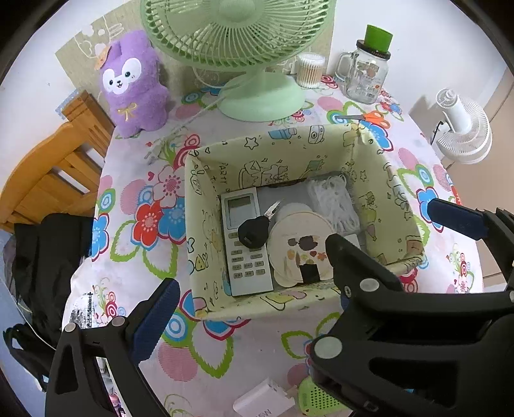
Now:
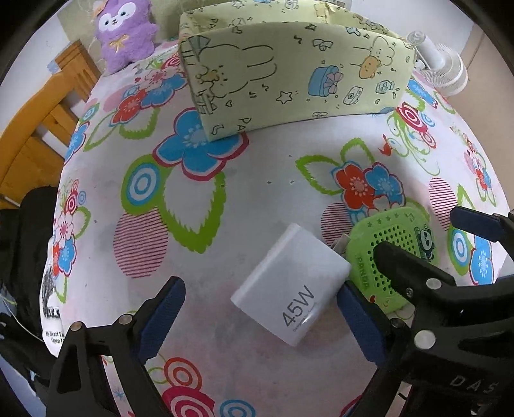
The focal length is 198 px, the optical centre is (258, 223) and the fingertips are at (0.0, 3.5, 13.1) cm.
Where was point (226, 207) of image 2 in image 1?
[233, 360]
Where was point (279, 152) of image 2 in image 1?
[271, 328]
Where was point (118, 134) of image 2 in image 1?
[143, 263]
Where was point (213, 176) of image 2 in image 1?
[225, 338]
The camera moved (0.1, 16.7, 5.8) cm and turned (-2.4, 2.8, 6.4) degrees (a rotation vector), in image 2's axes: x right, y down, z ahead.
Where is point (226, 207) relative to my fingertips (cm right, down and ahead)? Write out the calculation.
Match in image 1: (233, 360)
Lens distortion: too large to triangulate
Estimated depth: about 13.9 cm
Right of the camera = (x - centre x) * depth / focal length = (226 - 258) * 13.9 / 198 = -2.2 cm
Down from the camera = (y - centre y) * depth / focal length = (207 - 223) * 13.9 / 198 = -1.1 cm
Offset = (right, down, depth) - fingertips = (-2.2, -1.1, 13.9) - (0.0, 3.5, 13.1) = (-2.2, -4.6, 0.8) cm
Between the fingers? no
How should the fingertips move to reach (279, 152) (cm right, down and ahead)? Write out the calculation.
Match in image 1: (271, 328)
Lens distortion: too large to triangulate
Estimated depth: about 15.1 cm
Right of the camera: about 1.6 cm
Down from the camera: about -5.7 cm
Offset = (right, down, depth) - fingertips = (1.6, -5.7, 15.1) - (0.0, 3.5, 13.1) = (1.6, -9.2, 2.0) cm
Between the fingers? no
